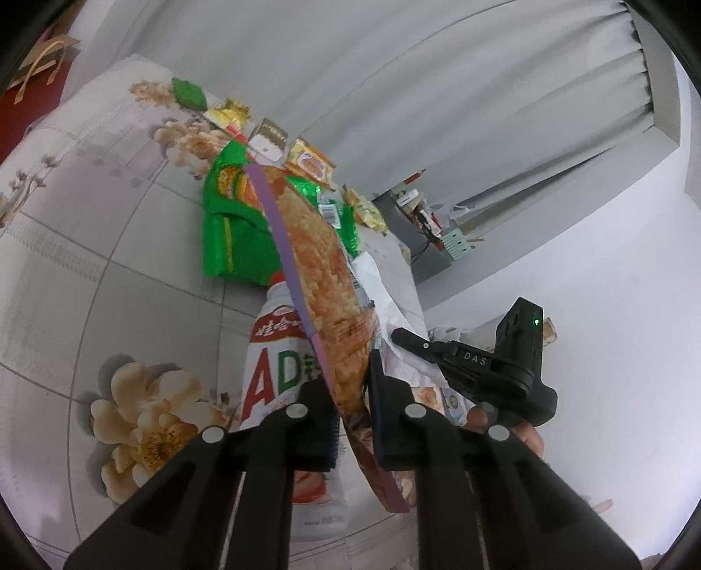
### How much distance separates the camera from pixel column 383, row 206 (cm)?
110.6cm.

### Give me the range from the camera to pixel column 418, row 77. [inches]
27.9in.

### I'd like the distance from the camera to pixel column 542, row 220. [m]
1.201m.

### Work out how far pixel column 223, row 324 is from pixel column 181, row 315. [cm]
3.5cm.

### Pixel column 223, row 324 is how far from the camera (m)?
0.191m.

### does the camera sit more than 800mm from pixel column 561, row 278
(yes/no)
Yes.

